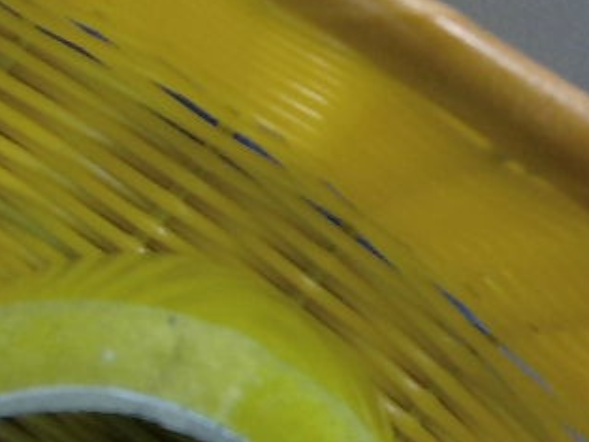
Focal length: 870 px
Input: The surface at (448, 299) — depth? Give it in meters. A rough figure will do.
Output: 0.17
Input: Can you tell if the surface at (548, 79) is more than 0.07 meters away from the camera? Reply YES or NO.
Output: YES
Input: is the surface at (138, 93) closer than 0.2 meters to the camera
Reply YES or NO.
Output: YES
